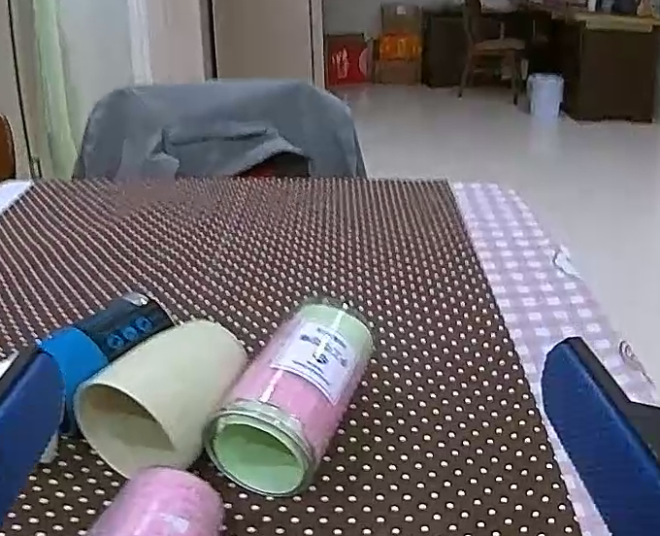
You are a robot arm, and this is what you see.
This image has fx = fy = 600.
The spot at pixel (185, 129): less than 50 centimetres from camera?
No.
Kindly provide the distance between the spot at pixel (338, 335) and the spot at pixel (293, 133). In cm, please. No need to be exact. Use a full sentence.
The spot at pixel (293, 133) lies at a distance from the spot at pixel (338, 335) of about 70 centimetres.
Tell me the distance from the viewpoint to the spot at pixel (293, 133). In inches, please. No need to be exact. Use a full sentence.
The range from the camera to the spot at pixel (293, 133) is 40 inches.
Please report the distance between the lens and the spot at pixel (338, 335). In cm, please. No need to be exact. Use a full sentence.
The distance from the camera to the spot at pixel (338, 335) is 39 centimetres.
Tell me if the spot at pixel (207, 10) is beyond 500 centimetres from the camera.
No.
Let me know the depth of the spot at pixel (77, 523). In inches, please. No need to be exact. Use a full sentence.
Looking through the camera, the spot at pixel (77, 523) is about 13 inches away.
